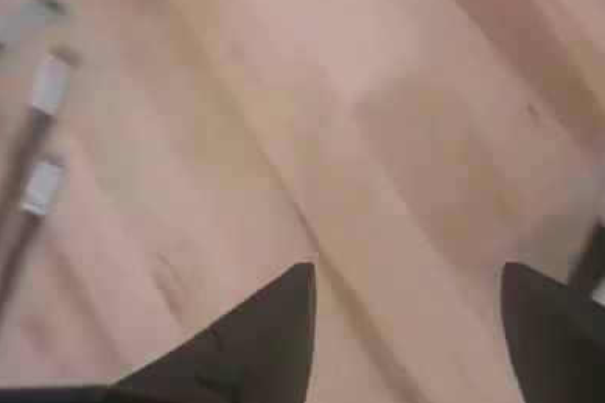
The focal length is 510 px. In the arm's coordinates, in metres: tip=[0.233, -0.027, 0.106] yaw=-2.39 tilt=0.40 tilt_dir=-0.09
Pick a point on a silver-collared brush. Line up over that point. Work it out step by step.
Silver-collared brush: at (31, 16)
Spot straight below the gripper: (462, 224)
Error right in the image ≈ -0.231 m
Error up in the image ≈ 0.108 m
Image right, in the arm's axes = (cos(yaw), sin(yaw)) = (cos(-2.39), sin(-2.39)) = (-0.731, -0.683)
Image up, in the arm's axes = (-sin(yaw), cos(yaw)) = (0.683, -0.731)
Move = error right * image right + error up * image up = -0.231 * (-0.731, -0.683) + 0.108 * (0.683, -0.731) = (0.243, 0.079) m
Target = tip + move = (0.233, -0.027) + (0.243, 0.079) = (0.476, 0.052) m
Length of the move = sqrt(0.243^2 + 0.079^2) = 0.256 m
Lined up before moving (within 0.02 m)? 0.256 >= 0.02, so no
